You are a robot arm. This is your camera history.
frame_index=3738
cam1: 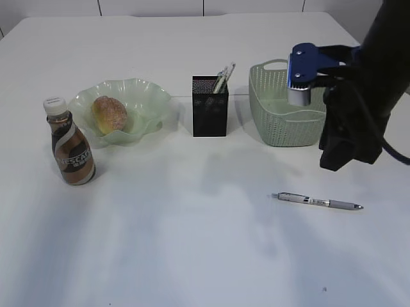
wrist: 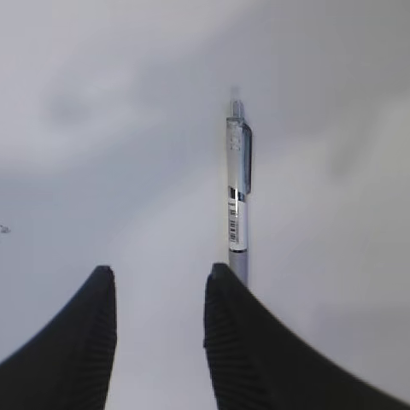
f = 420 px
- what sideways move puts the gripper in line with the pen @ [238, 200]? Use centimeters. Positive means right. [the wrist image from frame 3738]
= +5.2
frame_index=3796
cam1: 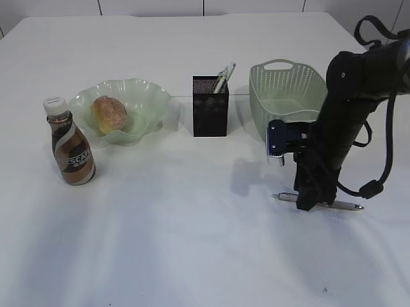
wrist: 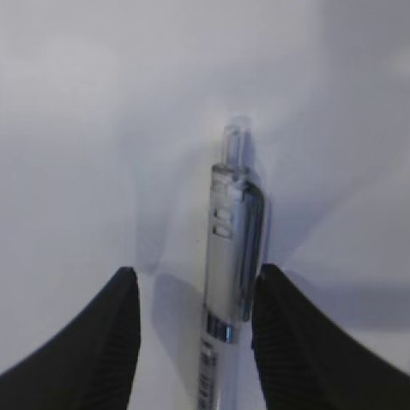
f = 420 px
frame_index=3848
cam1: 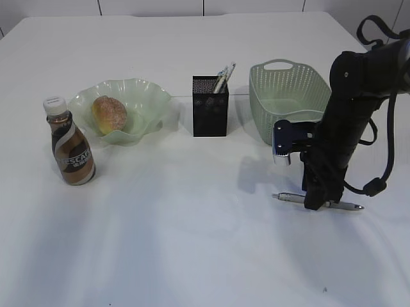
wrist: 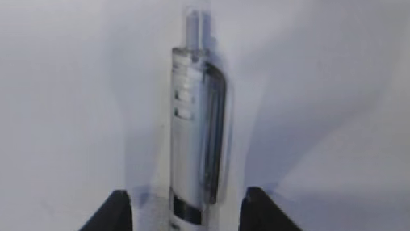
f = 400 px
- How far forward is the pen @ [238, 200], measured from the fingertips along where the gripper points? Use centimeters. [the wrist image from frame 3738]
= 13.6
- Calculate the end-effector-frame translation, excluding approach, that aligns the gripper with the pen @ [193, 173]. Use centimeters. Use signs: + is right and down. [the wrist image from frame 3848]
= [+0.3, -1.0]
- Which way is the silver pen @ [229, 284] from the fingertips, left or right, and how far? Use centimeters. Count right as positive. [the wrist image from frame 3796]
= +1.0
